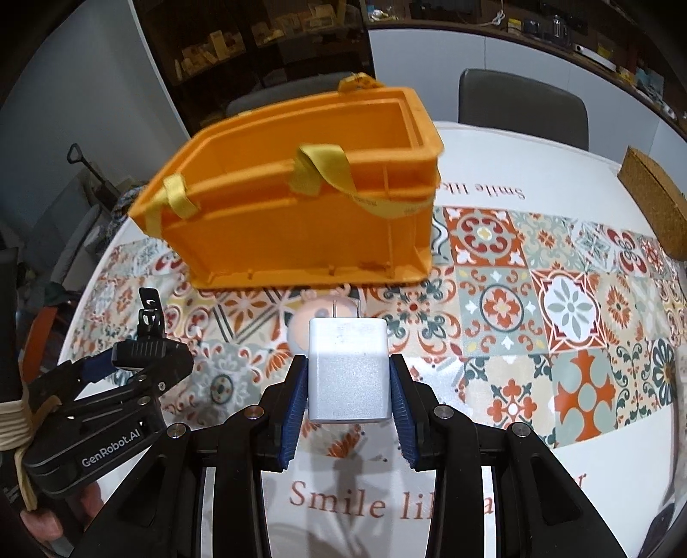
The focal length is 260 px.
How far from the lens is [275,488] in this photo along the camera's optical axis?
0.587ft

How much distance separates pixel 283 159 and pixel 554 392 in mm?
421

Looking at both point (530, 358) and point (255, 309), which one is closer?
point (530, 358)

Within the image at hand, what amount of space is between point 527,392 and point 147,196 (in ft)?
1.383

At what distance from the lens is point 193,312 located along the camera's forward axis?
0.295 m

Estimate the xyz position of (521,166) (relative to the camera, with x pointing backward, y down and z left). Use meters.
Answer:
(-0.352, -0.228, -0.307)

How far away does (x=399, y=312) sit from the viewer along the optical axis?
0.251 meters

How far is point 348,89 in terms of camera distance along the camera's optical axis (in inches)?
9.56

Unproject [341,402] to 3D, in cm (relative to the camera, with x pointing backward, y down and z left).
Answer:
(-10.6, 4.5, 0.2)

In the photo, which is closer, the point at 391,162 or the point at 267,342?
the point at 391,162

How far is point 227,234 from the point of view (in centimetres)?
22.1

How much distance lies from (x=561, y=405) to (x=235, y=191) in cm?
33.4

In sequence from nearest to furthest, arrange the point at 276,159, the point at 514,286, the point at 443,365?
1. the point at 443,365
2. the point at 514,286
3. the point at 276,159

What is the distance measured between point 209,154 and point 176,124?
1.419 meters

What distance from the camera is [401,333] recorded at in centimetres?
23.9

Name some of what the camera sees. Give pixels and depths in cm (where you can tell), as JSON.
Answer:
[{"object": "cork board", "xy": [657, 206]}, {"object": "white plug adapter", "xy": [349, 365], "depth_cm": 11.1}, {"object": "tiled mat", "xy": [558, 300], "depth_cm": 22.2}]

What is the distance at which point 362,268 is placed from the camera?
0.264 meters

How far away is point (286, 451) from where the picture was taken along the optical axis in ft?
0.232
